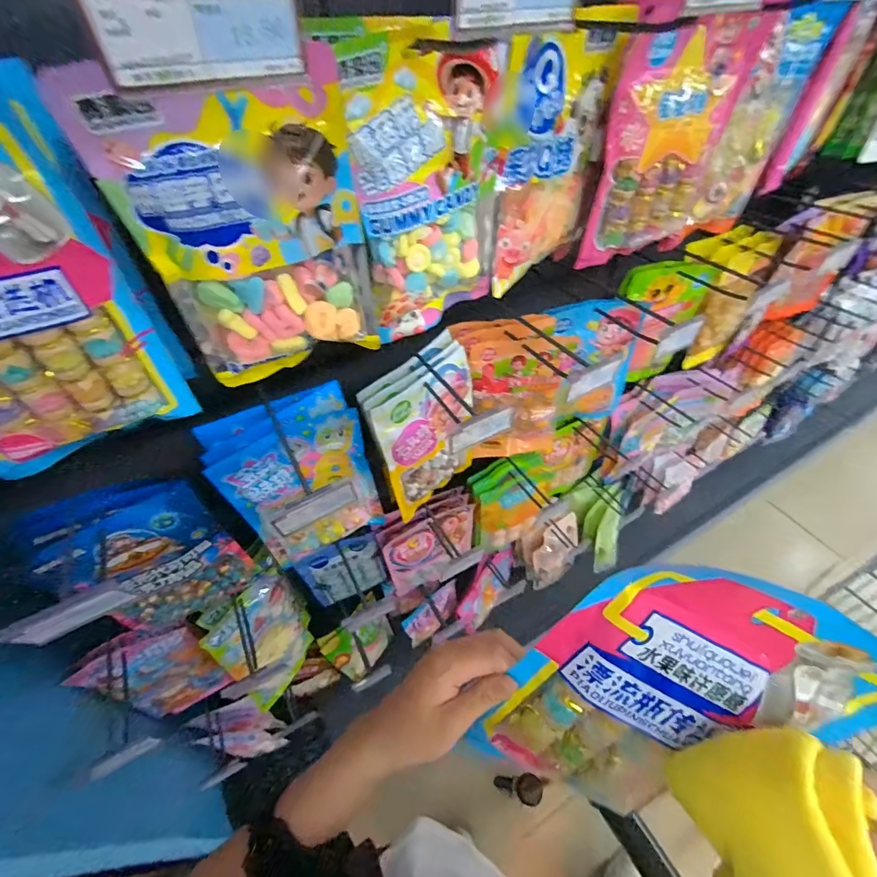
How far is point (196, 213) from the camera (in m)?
0.318
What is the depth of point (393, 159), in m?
0.371
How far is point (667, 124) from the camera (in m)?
0.466
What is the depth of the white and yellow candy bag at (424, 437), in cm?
62.5
